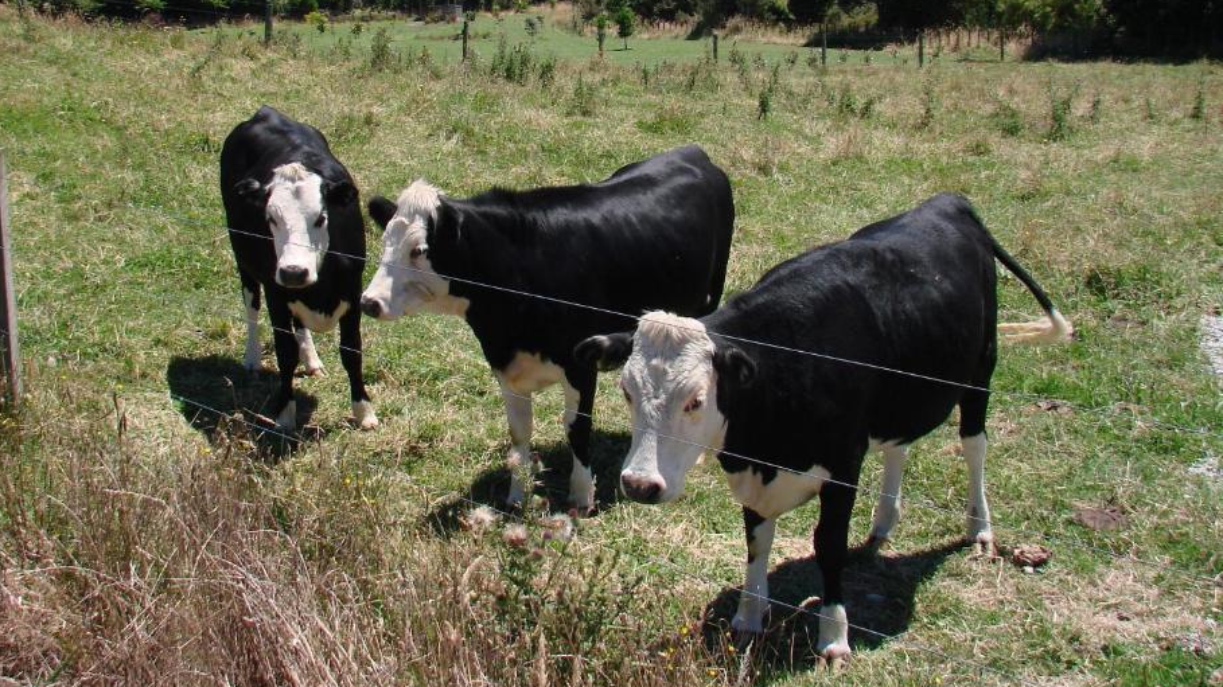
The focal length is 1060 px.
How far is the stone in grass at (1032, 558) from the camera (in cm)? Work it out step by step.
Endpoints: (1007, 557), (1051, 557)
Actual span ~ 19.8 cm
Apparent span = 1051 - 1007 = 44 px
Distance = focal length * actual span / apparent span = 1060 * 19.8 / 44 = 477.0 cm
